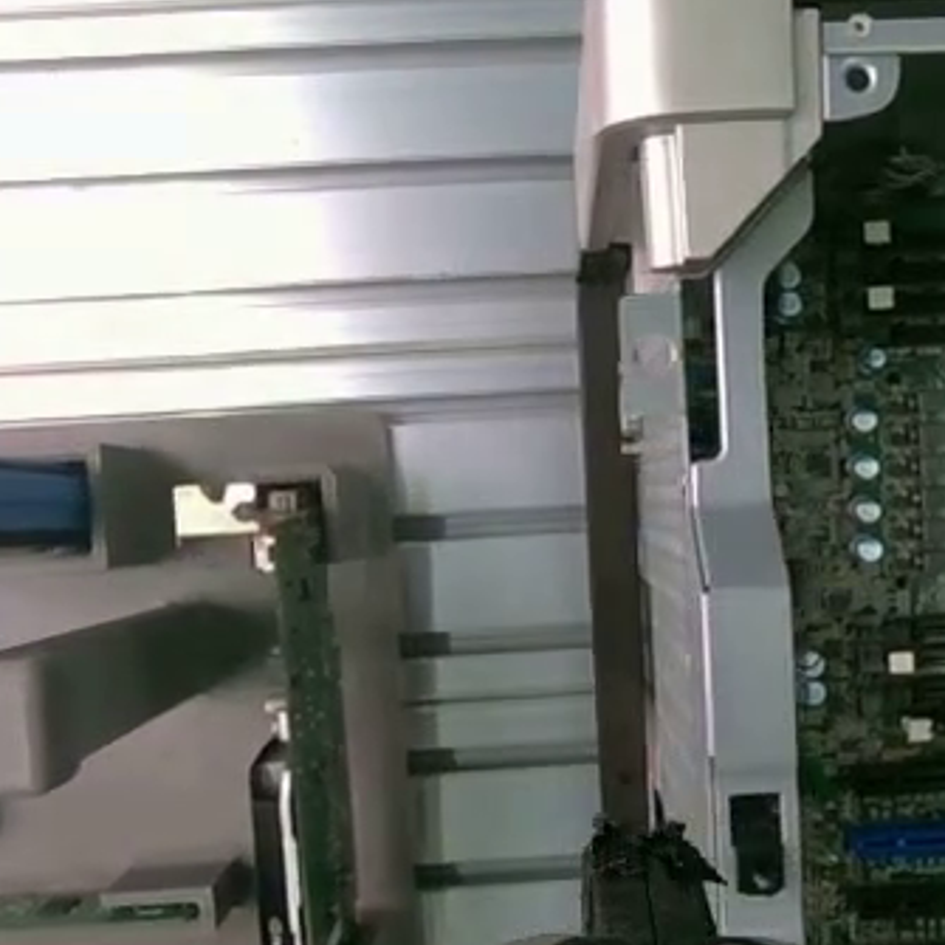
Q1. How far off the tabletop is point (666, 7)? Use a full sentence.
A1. Relative to the tabletop, the height of point (666, 7) is 6.5 inches.

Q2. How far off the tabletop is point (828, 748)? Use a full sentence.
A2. Relative to the tabletop, the height of point (828, 748) is 0.6 inches.

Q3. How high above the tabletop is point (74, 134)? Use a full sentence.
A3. Measured up from the tabletop, point (74, 134) is at 0.0 inches.

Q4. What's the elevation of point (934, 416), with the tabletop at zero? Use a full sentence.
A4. Relative to the tabletop, the height of point (934, 416) is 0.7 inches.

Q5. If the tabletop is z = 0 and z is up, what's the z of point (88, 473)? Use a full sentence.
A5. Measured up from the tabletop, point (88, 473) is at 1.6 inches.

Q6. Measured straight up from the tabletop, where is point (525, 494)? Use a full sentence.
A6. Measured up from the tabletop, point (525, 494) is at 0.0 inches.

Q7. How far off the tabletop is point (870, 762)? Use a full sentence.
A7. Point (870, 762) is 0.6 inches above the tabletop.

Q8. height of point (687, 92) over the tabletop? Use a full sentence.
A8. Relative to the tabletop, the height of point (687, 92) is 6.5 inches.

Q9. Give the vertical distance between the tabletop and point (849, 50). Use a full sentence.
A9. Point (849, 50) is 6.4 inches above the tabletop.

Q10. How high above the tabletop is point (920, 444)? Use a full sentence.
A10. Point (920, 444) is 0.8 inches above the tabletop.

